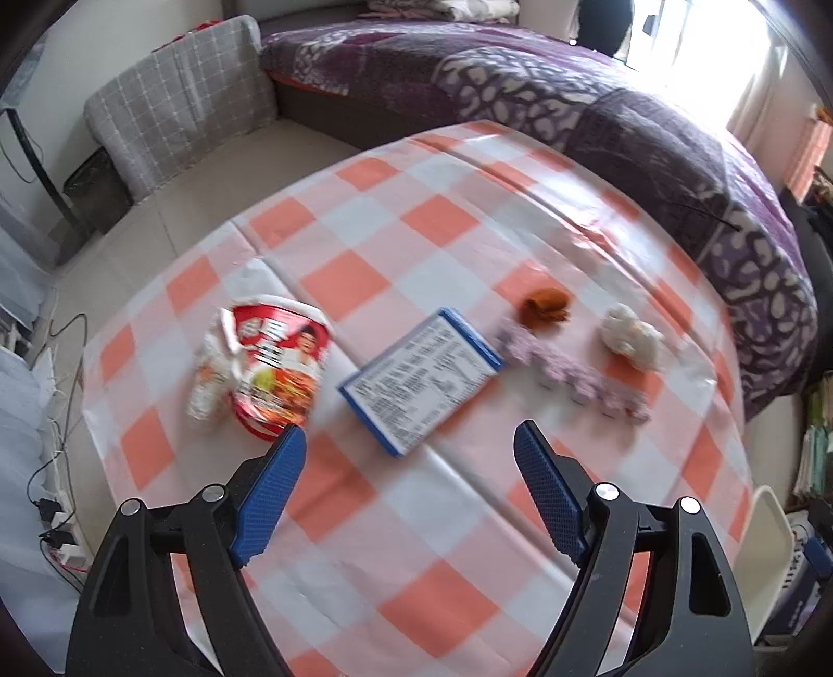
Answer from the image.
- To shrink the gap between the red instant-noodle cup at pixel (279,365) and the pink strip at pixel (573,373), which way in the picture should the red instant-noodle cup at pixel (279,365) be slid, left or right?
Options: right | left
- right
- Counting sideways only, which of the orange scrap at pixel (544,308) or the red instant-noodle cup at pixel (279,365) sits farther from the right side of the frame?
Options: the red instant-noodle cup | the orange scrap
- the red instant-noodle cup
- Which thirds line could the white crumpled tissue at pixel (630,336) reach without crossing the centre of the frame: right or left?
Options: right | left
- right
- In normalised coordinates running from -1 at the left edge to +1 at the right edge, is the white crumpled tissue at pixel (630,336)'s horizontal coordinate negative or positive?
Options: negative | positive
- positive
